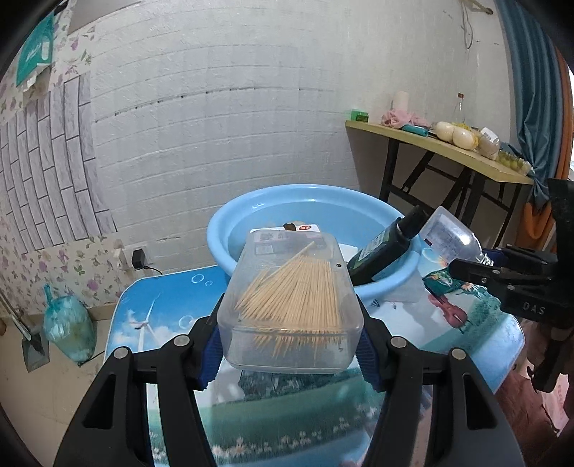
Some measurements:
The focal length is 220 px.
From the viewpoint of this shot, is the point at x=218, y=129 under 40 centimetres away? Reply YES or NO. NO
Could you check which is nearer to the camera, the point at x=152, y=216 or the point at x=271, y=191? The point at x=271, y=191
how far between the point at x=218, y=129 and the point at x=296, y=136 26 centimetres
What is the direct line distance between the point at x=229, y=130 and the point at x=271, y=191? 40 centimetres
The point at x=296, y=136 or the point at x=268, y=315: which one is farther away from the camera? The point at x=296, y=136
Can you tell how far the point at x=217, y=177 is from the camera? 68 centimetres
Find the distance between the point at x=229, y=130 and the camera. 61 centimetres
